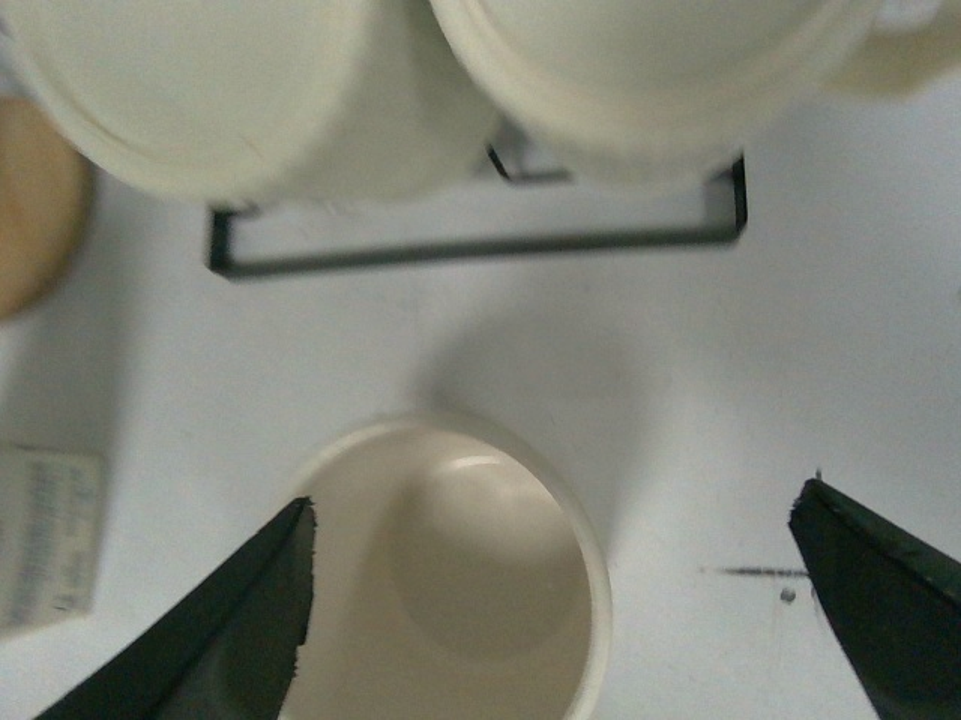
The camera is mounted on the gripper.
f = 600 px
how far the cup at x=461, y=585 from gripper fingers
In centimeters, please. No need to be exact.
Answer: 14
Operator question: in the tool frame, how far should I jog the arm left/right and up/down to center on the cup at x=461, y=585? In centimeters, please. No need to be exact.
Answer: 2 left; 11 down
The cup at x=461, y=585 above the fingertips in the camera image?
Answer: no
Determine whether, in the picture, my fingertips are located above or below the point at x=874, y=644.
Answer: above
